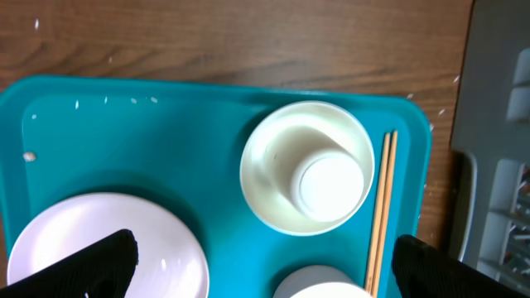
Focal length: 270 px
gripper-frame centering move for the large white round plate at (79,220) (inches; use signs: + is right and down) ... (-7.2, 4.1)
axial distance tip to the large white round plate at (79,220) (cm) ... 13.3
